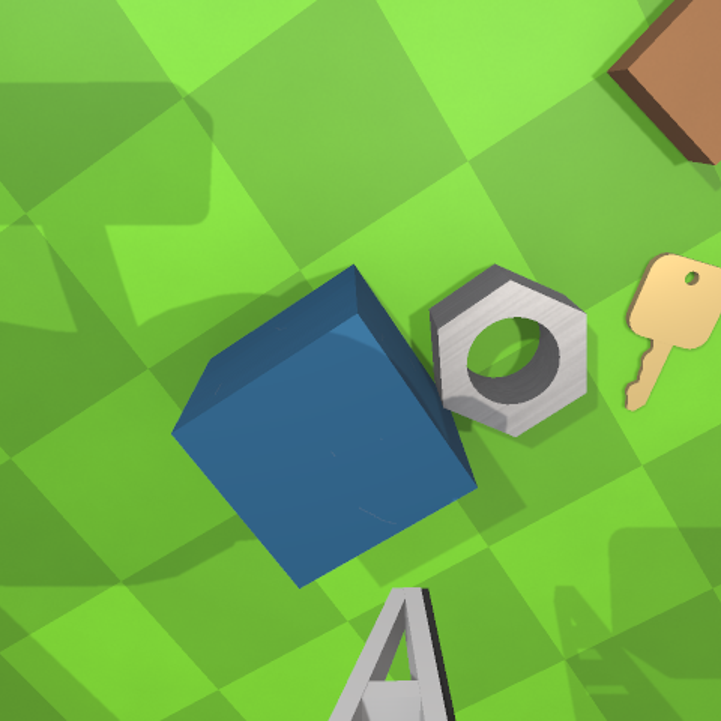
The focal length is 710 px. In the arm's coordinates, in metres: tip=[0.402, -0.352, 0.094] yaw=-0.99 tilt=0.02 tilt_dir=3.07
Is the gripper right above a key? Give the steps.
Key: at (673, 314)
Going straight down, the gripper lands at: (458, 342)
Error right in the picture ≈ 0.060 m
Error up in the picture ≈ 0.009 m
Picture right, in the arm's axes = (cos(yaw), sin(yaw)) = (cos(-0.99), sin(-0.99)) = (0.549, -0.836)
Picture up, in the arm's axes = (-sin(yaw), cos(yaw)) = (0.836, 0.549)
Move = error right · picture right + error up · picture up = 0.060 · (0.549, -0.836) + 0.009 · (0.836, 0.549) = (0.040, -0.045) m
Goal = tip + move = (0.402, -0.352) + (0.040, -0.045) = (0.442, -0.397) m
Length of the move = √(0.040² + (-0.045)²) = 0.060 m
Lined up (within 0.02 m)? 0.060 ≥ 0.02, so no
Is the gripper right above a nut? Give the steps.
Nut: at (533, 380)
Going straight down, the gripper lands at: (458, 342)
Error right in the picture ≈ 0.019 m
Error up in the picture ≈ -0.008 m
Picture right, in the arm's axes = (cos(yaw), sin(yaw)) = (cos(-0.99), sin(-0.99)) = (0.549, -0.836)
Picture up, in the arm's axes = (-sin(yaw), cos(yaw)) = (0.836, 0.549)
Move = error right · picture right + error up · picture up = 0.019 · (0.549, -0.836) + (-0.008) · (0.836, 0.549) = (0.004, -0.020) m
Goal = tip + move = (0.402, -0.352) + (0.004, -0.020) = (0.406, -0.372) m
Length of the move = √(0.004² + (-0.020)²) = 0.02040 m
Lined up (within 0.02 m)? 0.02040 ≥ 0.02, so no
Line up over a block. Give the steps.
Block: at (325, 430)
Going straight down, the gripper lands at: (458, 342)
Error right in the picture ≈ -0.038 m
Error up in the picture ≈ -0.004 m
Picture right, in the arm's axes = (cos(yaw), sin(yaw)) = (cos(-0.99), sin(-0.99)) = (0.549, -0.836)
Picture up, in the arm's axes = (-sin(yaw), cos(yaw)) = (0.836, 0.549)
Move = error right · picture right + error up · picture up = -0.038 · (0.549, -0.836) + (-0.004) · (0.836, 0.549) = (-0.024, 0.030) m
Goal = tip + move = (0.402, -0.352) + (-0.024, 0.030) = (0.378, -0.322) m
Length of the move = √((-0.024)² + 0.030²) = 0.038 m
Already lined up (within 0.02 m)? 0.038 ≥ 0.02, so no
